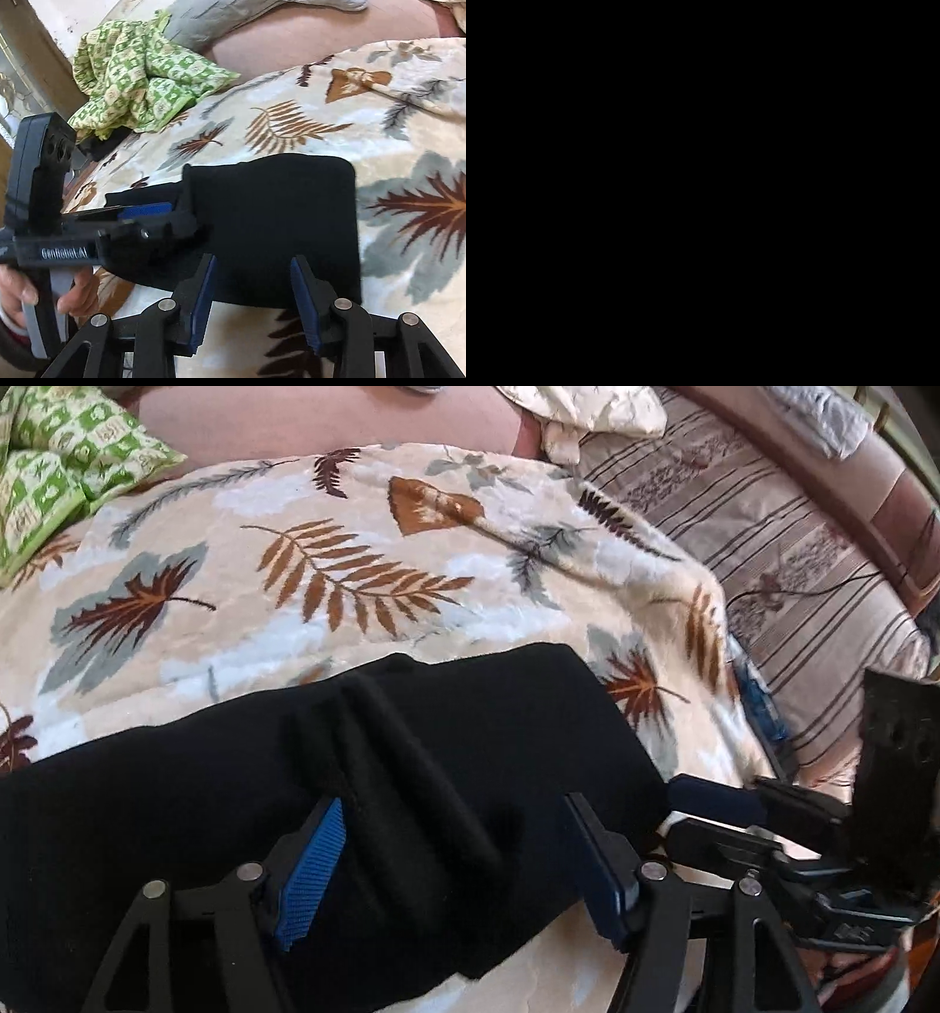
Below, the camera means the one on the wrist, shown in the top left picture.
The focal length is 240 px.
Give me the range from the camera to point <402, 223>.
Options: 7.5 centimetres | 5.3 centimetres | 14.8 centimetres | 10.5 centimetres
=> 14.8 centimetres
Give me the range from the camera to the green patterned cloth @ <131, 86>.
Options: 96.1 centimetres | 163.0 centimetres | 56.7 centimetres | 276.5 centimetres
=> 56.7 centimetres
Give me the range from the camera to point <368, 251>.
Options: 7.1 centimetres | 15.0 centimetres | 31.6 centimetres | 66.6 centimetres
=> 15.0 centimetres
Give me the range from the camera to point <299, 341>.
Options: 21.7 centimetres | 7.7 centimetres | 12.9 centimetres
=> 12.9 centimetres
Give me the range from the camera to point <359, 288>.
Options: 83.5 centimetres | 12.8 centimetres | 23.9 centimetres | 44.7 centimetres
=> 12.8 centimetres
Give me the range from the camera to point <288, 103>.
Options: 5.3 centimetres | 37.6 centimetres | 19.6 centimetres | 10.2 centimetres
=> 37.6 centimetres
